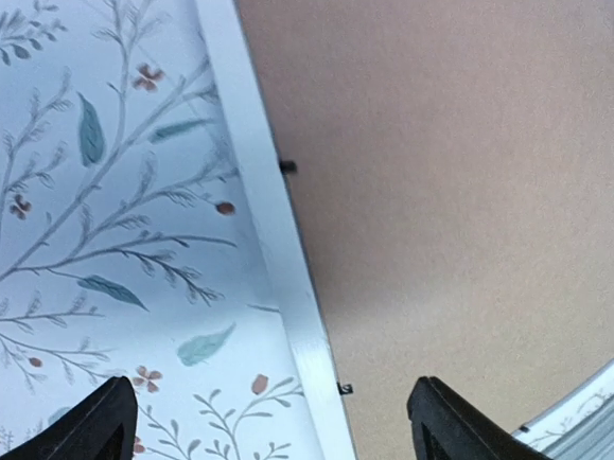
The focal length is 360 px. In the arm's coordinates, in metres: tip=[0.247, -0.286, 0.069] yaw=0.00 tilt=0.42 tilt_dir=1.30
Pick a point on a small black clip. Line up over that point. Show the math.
Small black clip: at (344, 389)
Spot straight below the gripper: (256, 327)
Error right in the image ~ 0.040 m
Error up in the image ~ -0.032 m
Image right, in the arm's axes = (cos(yaw), sin(yaw)) = (cos(0.00), sin(0.00)) = (1.000, 0.000)
Image up, in the arm's axes = (-sin(yaw), cos(yaw)) = (0.000, 1.000)
Move = error right * image right + error up * image up = 0.040 * (1.000, 0.000) + (-0.032) * (0.000, 1.000) = (0.040, -0.032) m
Goal = tip + move = (0.247, -0.286) + (0.040, -0.032) = (0.287, -0.318) m
Length of the move = sqrt(0.040**2 + (-0.032)**2) = 0.051 m
Lined up to begin with (within 0.02 m)? 0.051 >= 0.02, so no
